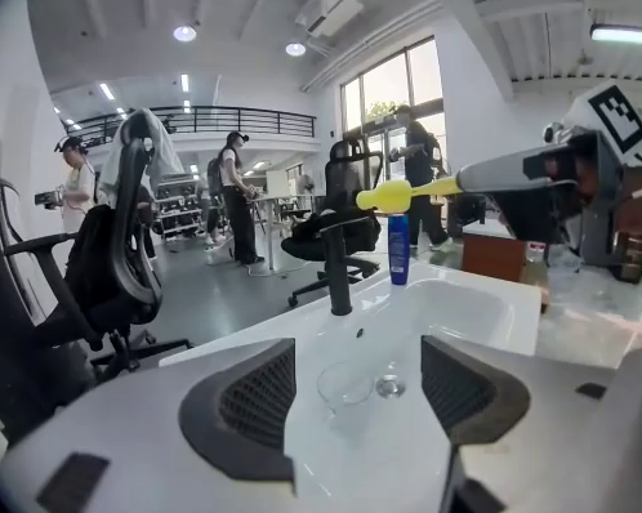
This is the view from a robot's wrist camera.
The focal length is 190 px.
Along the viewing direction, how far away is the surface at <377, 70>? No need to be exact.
3.5 m
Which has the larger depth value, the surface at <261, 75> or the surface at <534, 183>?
The surface at <261, 75>
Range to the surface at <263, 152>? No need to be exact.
5.5 m
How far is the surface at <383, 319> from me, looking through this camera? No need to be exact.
0.4 m
